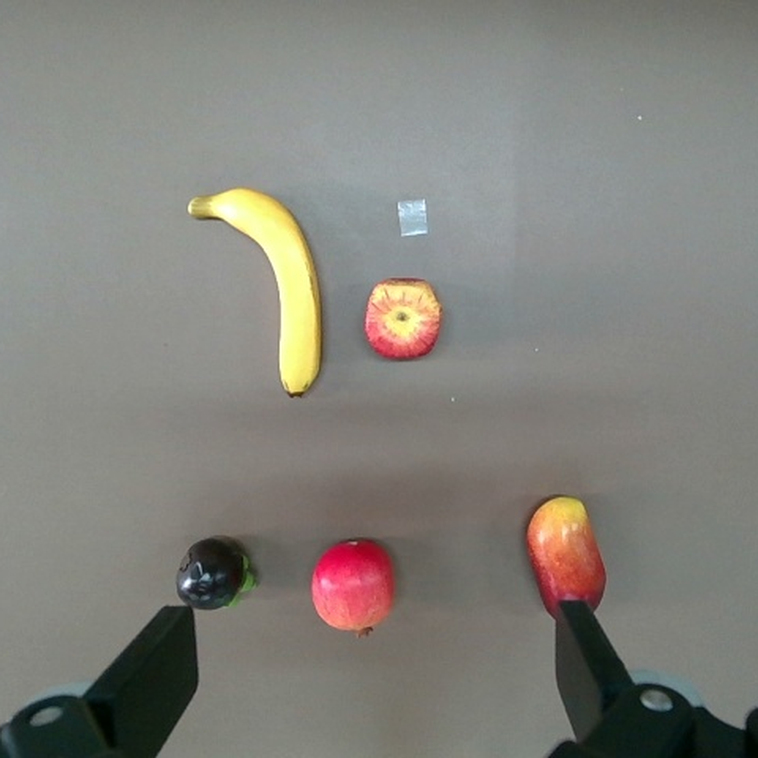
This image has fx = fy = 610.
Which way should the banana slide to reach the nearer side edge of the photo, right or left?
left
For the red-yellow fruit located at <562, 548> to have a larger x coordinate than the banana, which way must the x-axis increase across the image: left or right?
right
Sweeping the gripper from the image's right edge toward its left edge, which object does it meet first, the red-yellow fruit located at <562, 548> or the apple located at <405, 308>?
the red-yellow fruit
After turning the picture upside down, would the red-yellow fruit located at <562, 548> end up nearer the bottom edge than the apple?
no
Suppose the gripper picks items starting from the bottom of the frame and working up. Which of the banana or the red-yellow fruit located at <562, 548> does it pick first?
the red-yellow fruit
